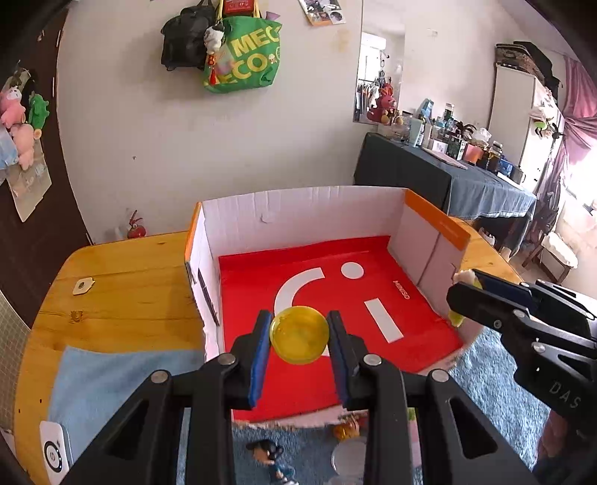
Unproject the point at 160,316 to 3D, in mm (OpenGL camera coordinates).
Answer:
(-176, -73, -246)

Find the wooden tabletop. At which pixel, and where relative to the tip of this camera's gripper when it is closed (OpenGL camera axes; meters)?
[123,283], offset (-0.275, -0.004, -0.150)

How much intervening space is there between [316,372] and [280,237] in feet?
0.562

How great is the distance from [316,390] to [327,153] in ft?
4.144

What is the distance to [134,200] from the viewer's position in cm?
105.9

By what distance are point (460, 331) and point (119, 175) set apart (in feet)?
4.974

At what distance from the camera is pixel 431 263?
268mm

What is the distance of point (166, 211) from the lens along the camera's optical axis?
1.175m

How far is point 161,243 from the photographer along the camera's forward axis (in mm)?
361

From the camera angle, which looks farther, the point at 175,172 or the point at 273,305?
the point at 175,172

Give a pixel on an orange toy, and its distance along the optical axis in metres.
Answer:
[344,428], 0.149 metres

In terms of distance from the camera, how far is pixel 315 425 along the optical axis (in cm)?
12.9

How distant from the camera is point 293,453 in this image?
14.2 cm

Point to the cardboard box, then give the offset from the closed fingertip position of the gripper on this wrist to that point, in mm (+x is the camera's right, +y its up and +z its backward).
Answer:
[298, 212], offset (0, 93, -153)

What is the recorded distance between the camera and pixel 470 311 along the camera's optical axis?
0.327 ft

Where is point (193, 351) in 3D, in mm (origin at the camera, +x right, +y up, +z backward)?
(-114, -99, -213)

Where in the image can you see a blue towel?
(111, 377)

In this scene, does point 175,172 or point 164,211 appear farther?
point 164,211

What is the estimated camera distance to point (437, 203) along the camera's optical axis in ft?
2.462

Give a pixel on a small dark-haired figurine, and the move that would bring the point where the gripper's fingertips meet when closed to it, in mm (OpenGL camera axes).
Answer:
[267,453], offset (-24, -116, 1)

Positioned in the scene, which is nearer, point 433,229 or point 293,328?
point 293,328

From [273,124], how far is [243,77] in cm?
33.1

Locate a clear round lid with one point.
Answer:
[349, 457]
